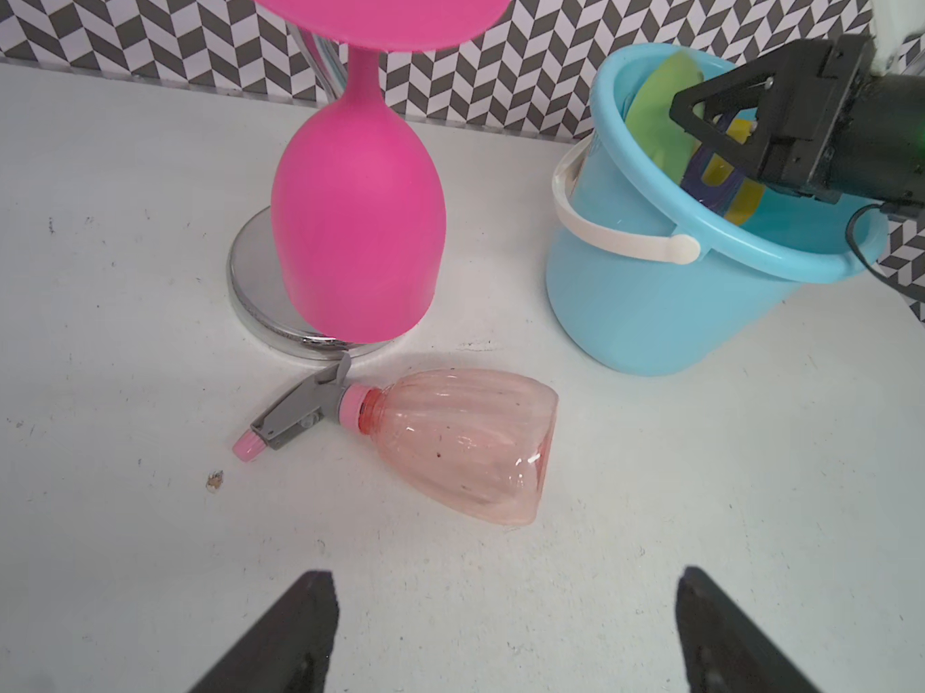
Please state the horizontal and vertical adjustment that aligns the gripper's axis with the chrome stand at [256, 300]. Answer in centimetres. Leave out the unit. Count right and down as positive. -15.8, 6.1
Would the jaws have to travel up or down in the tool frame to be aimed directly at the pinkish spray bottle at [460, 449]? down
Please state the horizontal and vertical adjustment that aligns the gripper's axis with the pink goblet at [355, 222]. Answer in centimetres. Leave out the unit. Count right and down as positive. -4.5, -3.5
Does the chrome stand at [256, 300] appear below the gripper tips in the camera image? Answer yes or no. No
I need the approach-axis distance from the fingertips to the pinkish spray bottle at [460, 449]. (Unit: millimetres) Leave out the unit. 143
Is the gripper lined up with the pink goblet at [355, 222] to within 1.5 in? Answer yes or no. No
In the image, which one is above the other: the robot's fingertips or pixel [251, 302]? Pixel [251, 302]
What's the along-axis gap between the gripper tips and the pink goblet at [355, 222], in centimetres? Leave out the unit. 11.4
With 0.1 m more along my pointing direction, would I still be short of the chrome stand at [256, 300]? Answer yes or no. Yes
